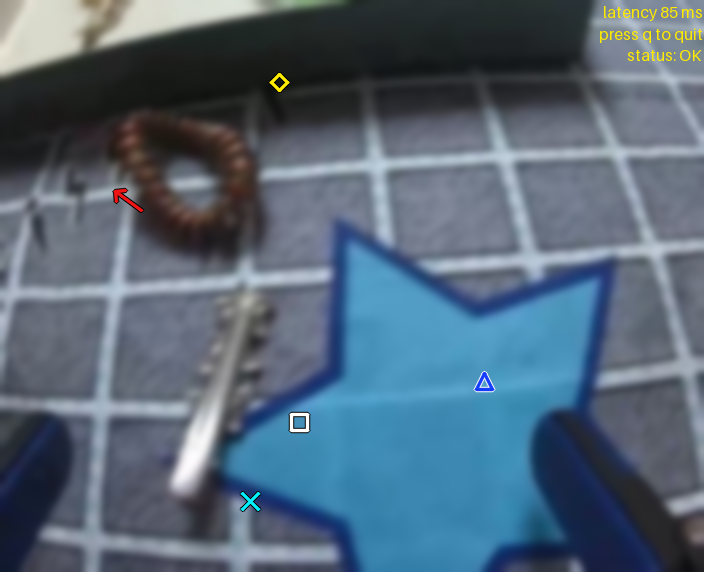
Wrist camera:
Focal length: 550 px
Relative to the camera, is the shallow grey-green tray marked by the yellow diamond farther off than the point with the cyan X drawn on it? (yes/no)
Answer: Yes.
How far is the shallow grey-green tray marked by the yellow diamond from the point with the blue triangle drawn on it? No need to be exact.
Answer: 132 mm.
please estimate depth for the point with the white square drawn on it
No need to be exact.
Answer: 141 mm.
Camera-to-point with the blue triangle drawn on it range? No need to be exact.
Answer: 143 mm.
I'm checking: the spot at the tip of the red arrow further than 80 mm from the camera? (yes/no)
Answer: Yes.
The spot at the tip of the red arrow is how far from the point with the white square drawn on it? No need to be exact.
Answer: 108 mm.
